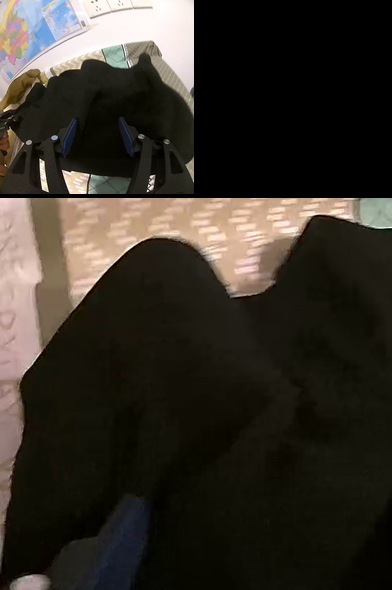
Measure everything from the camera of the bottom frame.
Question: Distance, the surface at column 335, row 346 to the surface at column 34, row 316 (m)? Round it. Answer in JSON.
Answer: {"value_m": 0.17}

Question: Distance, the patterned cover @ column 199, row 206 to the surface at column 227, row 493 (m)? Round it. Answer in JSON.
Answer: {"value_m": 0.29}

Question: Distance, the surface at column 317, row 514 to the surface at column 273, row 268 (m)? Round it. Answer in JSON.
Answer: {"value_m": 0.21}

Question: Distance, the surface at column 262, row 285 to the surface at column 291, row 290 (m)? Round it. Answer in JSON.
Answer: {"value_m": 0.05}

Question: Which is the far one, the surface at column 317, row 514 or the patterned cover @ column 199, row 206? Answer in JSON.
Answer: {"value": "patterned cover @ column 199, row 206"}

